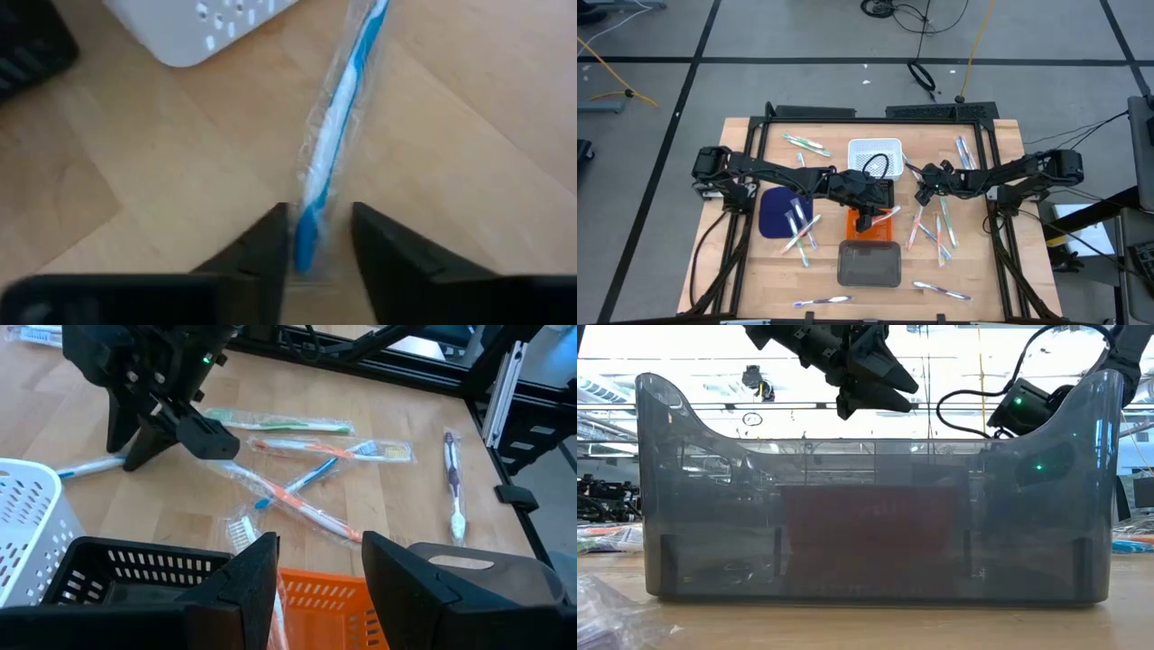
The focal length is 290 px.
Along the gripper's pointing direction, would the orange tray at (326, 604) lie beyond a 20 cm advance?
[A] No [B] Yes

[A]

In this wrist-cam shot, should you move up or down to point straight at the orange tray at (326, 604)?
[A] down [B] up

[A]

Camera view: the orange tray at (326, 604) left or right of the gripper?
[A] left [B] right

[B]

